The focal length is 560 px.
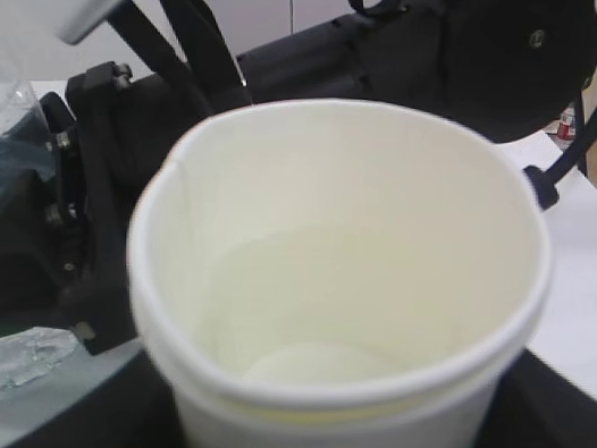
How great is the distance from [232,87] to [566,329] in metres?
0.172

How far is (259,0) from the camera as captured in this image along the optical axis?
75.28 inches

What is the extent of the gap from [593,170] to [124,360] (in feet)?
6.450

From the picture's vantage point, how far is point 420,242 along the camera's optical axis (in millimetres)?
126

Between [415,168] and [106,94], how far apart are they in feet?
0.398

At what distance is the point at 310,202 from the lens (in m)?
0.129

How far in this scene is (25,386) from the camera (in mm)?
214

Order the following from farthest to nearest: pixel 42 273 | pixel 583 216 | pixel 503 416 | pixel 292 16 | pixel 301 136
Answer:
pixel 292 16
pixel 583 216
pixel 42 273
pixel 301 136
pixel 503 416

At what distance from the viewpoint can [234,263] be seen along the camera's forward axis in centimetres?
12.9

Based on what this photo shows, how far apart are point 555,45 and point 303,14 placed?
1856mm

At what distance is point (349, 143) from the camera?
0.122m

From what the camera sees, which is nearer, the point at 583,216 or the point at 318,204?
the point at 318,204

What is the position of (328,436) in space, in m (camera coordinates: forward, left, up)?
(0.072, -0.004, -0.027)

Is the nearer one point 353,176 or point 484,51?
point 353,176

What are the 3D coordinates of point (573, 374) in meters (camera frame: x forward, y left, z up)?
(0.217, -0.107, -0.059)

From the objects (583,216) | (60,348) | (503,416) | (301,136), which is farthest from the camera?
(583,216)

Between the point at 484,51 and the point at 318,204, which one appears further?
the point at 484,51

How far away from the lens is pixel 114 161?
0.613 feet

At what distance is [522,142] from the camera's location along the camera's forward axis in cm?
38.7

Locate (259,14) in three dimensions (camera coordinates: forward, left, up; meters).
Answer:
(1.936, 0.136, 0.731)

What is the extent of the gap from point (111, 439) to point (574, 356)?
0.203 m

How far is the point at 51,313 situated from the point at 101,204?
0.037m

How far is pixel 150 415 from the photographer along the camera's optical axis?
8.7cm
